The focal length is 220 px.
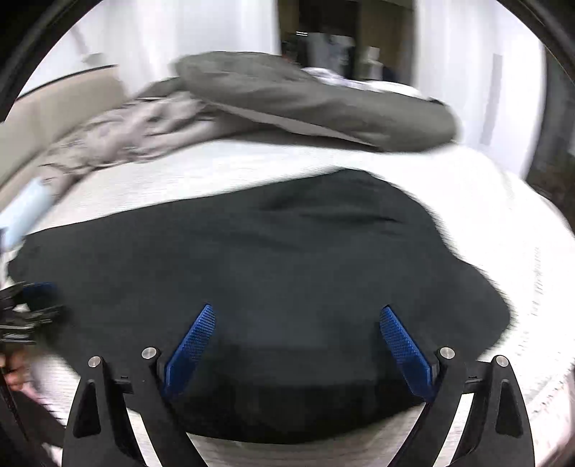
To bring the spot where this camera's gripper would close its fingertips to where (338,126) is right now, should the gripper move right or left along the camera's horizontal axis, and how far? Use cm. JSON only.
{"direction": "right", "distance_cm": 10.4}

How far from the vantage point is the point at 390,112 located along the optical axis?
0.430 m

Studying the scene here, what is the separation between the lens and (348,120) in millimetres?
442

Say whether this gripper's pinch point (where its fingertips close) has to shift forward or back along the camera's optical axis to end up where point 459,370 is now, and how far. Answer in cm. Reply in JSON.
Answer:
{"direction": "back", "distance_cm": 7.7}

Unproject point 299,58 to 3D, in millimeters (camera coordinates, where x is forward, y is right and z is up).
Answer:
(2565, 89, 2930)

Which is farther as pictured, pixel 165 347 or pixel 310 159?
pixel 310 159

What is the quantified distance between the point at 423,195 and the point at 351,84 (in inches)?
42.09

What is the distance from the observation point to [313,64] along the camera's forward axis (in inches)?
105.04

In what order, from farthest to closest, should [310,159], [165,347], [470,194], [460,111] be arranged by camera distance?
[460,111]
[310,159]
[470,194]
[165,347]

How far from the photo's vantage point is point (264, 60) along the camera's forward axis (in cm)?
60.6

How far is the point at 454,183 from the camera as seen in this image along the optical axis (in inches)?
14.30

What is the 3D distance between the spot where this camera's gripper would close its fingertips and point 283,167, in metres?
0.369

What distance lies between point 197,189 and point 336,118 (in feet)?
1.146

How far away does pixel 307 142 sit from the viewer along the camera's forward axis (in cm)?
53.9

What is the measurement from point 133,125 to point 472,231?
1008mm

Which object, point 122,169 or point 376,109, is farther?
point 122,169

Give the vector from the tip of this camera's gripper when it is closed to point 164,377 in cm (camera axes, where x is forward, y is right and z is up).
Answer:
(-7.2, -4.7, -1.1)

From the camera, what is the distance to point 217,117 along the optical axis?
595mm

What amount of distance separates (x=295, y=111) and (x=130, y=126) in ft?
2.081

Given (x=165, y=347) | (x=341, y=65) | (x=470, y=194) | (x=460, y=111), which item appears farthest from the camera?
(x=341, y=65)

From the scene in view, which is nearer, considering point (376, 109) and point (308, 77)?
point (376, 109)

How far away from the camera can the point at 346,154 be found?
472 mm

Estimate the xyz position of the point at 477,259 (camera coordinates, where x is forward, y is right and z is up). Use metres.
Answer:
(0.216, 0.243, -0.021)

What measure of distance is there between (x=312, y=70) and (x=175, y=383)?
1.424 m

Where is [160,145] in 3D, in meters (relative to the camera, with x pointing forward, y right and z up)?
(0.588, -0.445, 0.328)

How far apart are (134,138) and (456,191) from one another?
0.966 m

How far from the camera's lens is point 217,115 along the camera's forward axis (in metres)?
0.590
